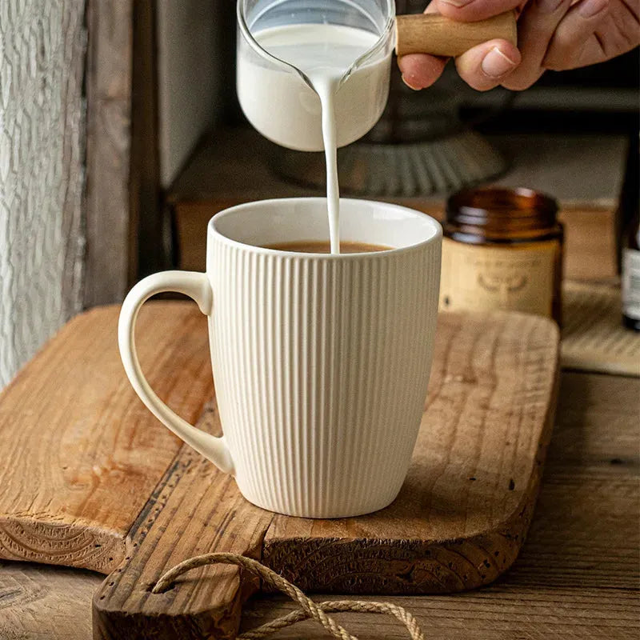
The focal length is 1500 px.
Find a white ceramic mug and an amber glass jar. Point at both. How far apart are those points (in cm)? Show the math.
White ceramic mug: pixel (310, 352), depth ≈ 54.0 cm
Amber glass jar: pixel (502, 253), depth ≈ 77.5 cm
Difference in the image plane ≈ 10.8 cm
Depth difference = 77.5 − 54.0 = 23.5 cm
Distance = √(difference in the image plane² + depth difference²) = √(10.8² + 23.5²) = 25.9 cm
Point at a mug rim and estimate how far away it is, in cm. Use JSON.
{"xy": [323, 256], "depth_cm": 52.9}
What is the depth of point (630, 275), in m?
0.780
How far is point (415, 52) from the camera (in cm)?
62.7
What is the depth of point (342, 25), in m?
0.614
